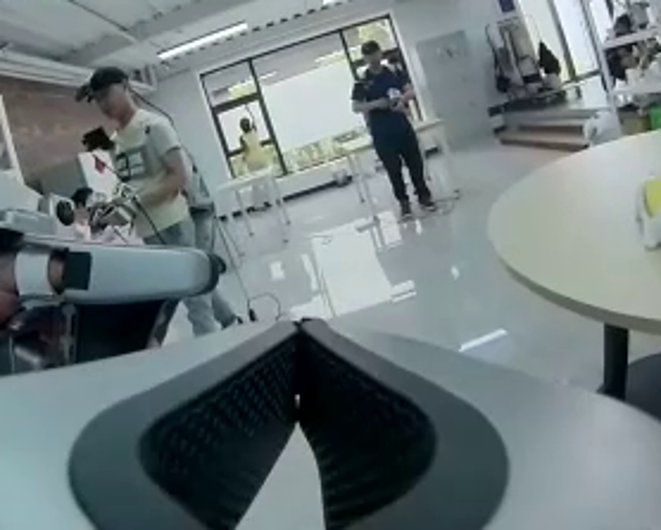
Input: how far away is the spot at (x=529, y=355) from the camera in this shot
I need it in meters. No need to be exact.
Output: 1.4m.
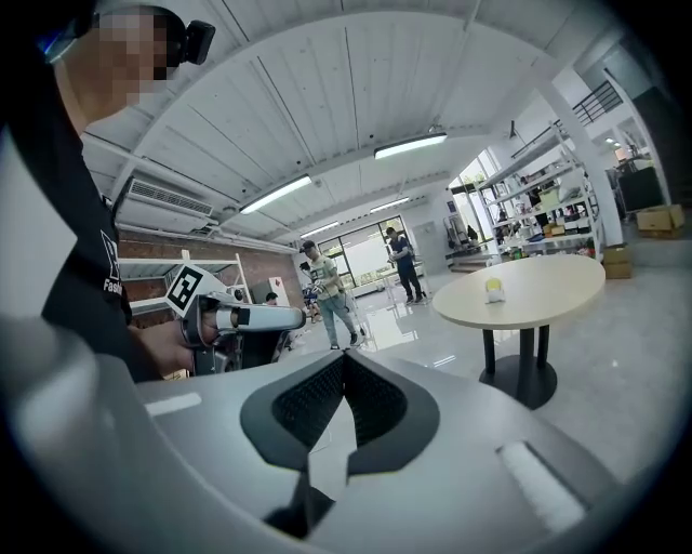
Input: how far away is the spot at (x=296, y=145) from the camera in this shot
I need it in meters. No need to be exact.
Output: 1.8m.
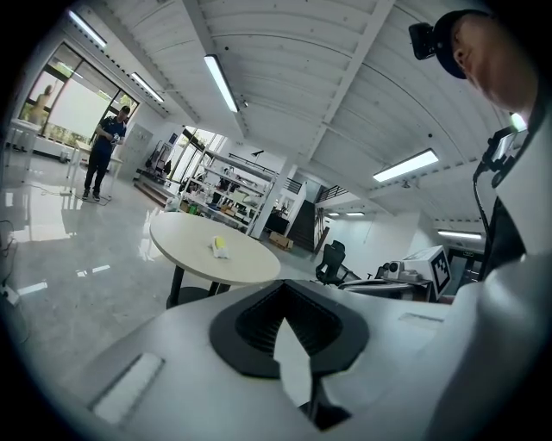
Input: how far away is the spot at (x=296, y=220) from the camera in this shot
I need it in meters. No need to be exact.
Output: 5.3m.
